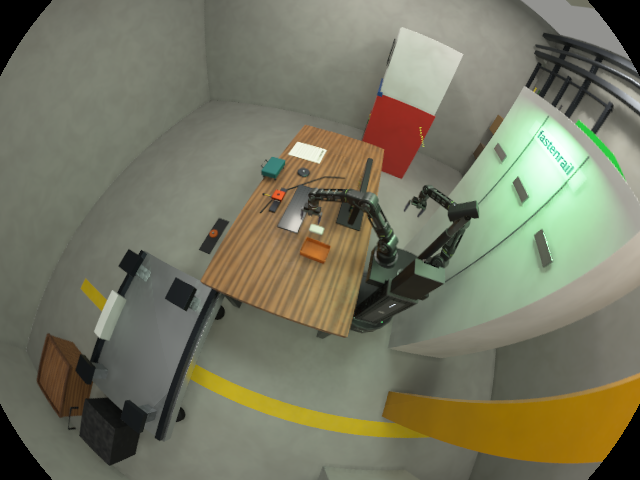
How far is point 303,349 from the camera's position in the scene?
184.2cm

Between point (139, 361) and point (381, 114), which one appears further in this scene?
point (381, 114)

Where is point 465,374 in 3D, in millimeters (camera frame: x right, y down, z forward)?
(1739, 1608, 1823)

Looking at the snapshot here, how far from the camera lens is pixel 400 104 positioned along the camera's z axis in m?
2.356

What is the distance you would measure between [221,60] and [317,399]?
19.682 feet

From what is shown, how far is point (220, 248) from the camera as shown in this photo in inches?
54.63

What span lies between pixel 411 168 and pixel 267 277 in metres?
3.411

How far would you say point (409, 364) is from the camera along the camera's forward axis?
6.129 feet

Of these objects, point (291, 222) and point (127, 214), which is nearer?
point (291, 222)

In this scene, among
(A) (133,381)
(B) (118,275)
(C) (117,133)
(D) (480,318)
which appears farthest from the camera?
(C) (117,133)

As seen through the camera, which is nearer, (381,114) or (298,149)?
(298,149)

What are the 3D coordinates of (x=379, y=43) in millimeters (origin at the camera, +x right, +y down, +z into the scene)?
(999, -3298, 2476)

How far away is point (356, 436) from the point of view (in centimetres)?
142.5

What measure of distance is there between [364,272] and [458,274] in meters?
0.961

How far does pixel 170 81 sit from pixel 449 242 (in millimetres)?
5091

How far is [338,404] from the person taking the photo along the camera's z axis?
1596mm

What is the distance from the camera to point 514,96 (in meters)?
2.150

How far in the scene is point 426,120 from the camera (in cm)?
240.3

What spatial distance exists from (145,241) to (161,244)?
10.96 inches

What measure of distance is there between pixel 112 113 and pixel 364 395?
16.819ft

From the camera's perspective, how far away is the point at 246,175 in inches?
112.96

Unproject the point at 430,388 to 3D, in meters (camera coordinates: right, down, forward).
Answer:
(1.188, 1.596, 1.732)

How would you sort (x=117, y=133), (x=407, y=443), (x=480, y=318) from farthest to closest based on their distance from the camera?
(x=117, y=133) → (x=407, y=443) → (x=480, y=318)
